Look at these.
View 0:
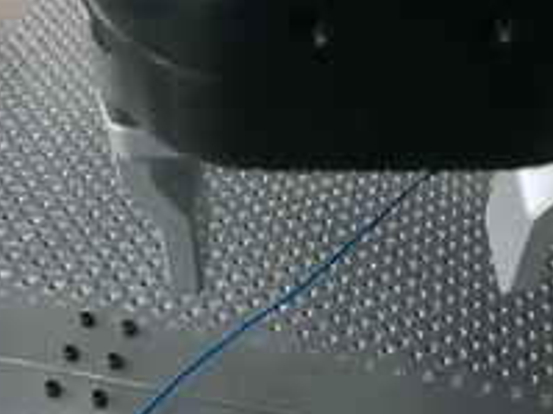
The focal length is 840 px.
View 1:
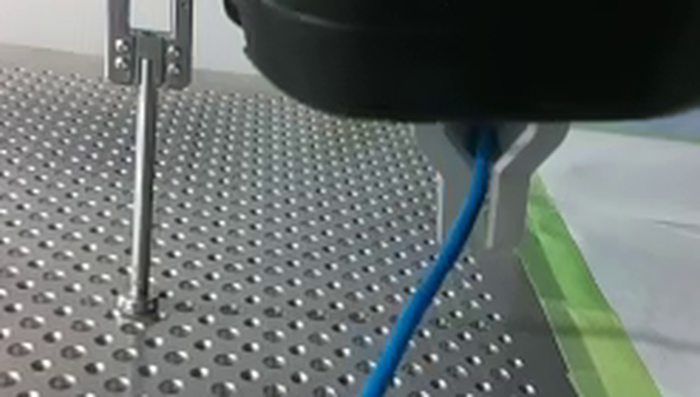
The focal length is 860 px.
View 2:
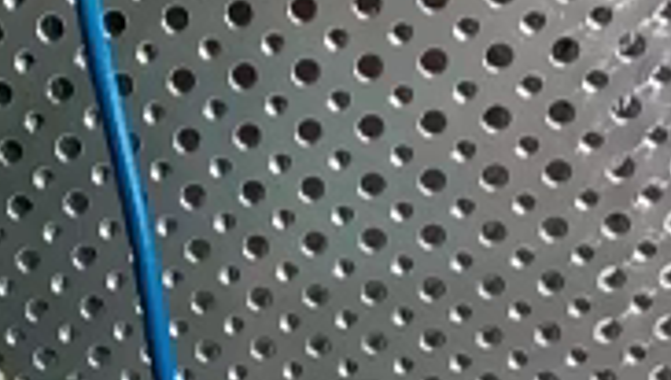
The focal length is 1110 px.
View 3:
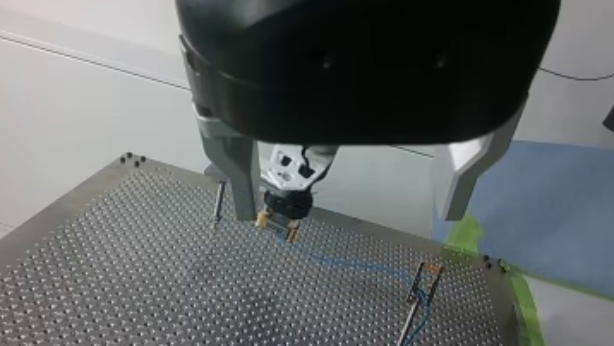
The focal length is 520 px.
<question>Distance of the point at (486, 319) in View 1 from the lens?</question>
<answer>about 17 inches</answer>
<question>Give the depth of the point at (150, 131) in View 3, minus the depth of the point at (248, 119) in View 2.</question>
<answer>49 inches</answer>
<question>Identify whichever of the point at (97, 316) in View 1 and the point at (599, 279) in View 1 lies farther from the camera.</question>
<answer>the point at (599, 279) in View 1</answer>
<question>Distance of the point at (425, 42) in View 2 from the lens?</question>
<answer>about 14 inches</answer>
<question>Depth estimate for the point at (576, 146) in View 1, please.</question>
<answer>about 28 inches</answer>
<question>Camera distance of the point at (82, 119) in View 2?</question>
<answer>about 14 inches</answer>
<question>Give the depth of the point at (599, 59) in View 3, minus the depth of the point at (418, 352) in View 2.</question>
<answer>43 inches</answer>
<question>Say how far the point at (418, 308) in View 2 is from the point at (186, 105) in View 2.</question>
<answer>about 4 inches</answer>
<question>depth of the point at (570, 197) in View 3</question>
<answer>about 52 inches</answer>
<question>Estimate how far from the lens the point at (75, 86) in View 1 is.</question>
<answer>about 26 inches</answer>
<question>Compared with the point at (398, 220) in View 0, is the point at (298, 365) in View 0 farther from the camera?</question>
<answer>no</answer>
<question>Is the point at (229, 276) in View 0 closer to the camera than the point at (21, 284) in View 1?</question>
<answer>no</answer>
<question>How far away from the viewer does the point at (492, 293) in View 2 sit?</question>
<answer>about 16 inches</answer>
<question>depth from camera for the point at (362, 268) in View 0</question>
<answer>about 25 inches</answer>
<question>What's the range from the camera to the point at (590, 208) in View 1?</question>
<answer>about 23 inches</answer>
